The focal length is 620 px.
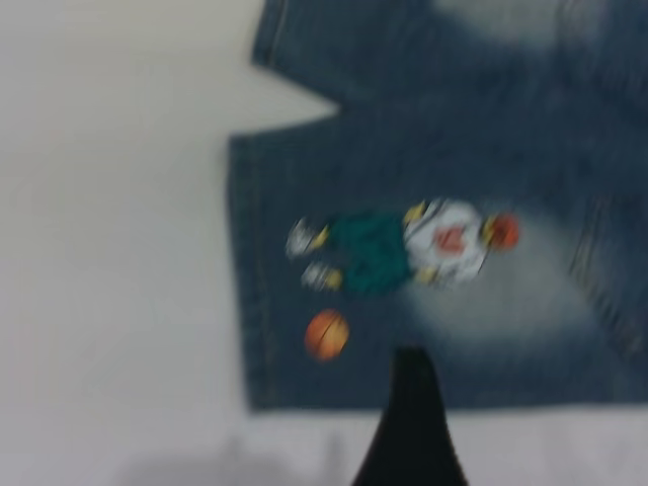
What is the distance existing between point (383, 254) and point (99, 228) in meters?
0.182

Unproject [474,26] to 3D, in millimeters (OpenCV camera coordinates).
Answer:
(111, -172, 481)

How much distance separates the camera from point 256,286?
1.287 feet

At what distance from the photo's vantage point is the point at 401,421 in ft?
0.319

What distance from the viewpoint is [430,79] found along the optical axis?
0.463 meters

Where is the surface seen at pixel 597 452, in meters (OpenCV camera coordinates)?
(0.166, 0.126, 0.388)

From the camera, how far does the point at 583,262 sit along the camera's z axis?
0.434 m

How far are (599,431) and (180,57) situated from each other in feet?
1.246

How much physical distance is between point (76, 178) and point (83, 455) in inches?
6.77

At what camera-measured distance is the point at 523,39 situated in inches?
19.00

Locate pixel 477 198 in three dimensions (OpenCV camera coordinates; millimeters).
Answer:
(104, -36, 439)

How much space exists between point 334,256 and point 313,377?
8.0 centimetres

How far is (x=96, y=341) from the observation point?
1.199ft

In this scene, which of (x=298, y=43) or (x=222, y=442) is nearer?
(x=222, y=442)

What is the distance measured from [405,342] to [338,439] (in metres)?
0.073

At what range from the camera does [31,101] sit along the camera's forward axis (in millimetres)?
420

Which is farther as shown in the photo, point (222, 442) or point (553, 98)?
point (553, 98)

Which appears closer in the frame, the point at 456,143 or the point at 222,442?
the point at 222,442

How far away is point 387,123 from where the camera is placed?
17.62 inches

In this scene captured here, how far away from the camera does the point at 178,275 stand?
0.389m

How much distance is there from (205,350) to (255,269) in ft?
0.196
